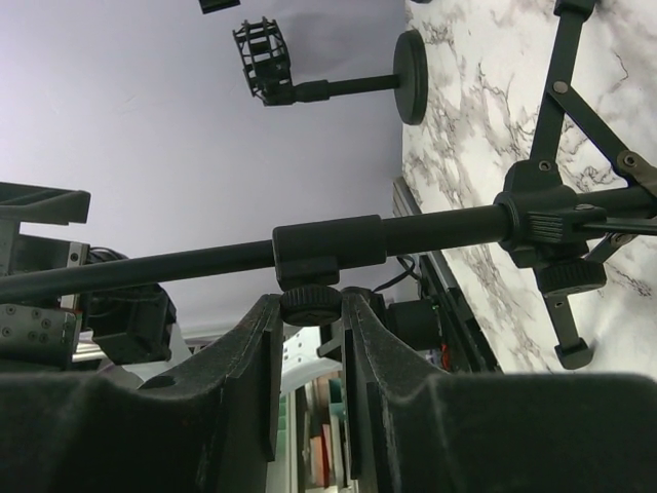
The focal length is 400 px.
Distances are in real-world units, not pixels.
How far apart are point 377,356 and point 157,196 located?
2.253 ft

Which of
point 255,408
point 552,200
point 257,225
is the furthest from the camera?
point 257,225

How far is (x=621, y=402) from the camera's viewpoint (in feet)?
0.104

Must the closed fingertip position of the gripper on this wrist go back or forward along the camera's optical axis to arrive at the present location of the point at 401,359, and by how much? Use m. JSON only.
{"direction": "back", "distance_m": 0.066}

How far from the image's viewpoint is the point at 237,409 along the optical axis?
0.233 feet

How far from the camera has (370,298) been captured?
481 mm

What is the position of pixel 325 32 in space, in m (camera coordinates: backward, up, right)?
(-0.551, 0.297, -0.007)

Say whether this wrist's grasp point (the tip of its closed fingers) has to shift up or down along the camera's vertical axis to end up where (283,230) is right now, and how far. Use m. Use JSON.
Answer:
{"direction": "up", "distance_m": 0.026}

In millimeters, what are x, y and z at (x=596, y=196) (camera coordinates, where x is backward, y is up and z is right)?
(-151, 20, 101)

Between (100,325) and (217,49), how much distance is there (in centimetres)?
39.8

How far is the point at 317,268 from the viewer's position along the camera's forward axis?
0.141 m

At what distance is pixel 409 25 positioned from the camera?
495 mm

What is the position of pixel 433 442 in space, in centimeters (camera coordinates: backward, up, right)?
(-3.5, -1.7, 0.9)

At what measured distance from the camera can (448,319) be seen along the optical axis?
464mm

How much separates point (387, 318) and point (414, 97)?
26.1cm

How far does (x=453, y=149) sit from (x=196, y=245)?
0.526 meters

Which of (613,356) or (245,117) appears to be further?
(245,117)

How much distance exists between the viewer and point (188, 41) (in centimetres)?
54.9

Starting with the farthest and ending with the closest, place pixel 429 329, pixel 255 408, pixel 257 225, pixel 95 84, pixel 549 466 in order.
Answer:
pixel 257 225 > pixel 95 84 > pixel 429 329 > pixel 255 408 > pixel 549 466

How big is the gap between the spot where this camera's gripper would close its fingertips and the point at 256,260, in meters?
0.029

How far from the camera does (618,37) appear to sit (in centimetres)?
17.5

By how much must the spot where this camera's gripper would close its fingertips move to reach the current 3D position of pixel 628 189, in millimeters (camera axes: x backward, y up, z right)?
(-5, 43, 121)

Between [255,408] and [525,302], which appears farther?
[525,302]

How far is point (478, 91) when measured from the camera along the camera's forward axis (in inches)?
12.67

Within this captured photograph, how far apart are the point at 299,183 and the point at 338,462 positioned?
1.780m

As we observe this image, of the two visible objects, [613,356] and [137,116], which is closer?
[613,356]

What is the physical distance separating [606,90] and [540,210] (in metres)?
0.088
